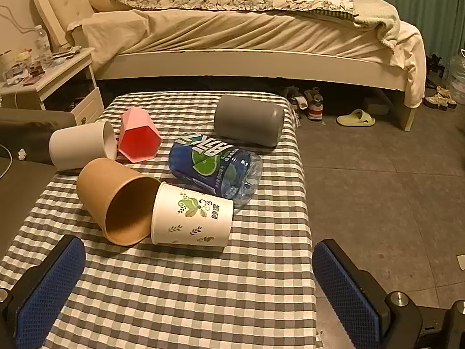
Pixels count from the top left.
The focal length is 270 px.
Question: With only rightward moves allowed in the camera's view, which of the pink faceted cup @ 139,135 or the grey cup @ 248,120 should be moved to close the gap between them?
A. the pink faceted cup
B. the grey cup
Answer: A

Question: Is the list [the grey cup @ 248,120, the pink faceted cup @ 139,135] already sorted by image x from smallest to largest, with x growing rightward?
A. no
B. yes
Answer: A

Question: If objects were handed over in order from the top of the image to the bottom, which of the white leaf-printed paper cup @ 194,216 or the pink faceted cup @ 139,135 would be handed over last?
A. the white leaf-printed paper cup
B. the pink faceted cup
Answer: A

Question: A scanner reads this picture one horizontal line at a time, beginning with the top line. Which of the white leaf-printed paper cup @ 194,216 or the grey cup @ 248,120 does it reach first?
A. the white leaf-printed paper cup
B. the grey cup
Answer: B

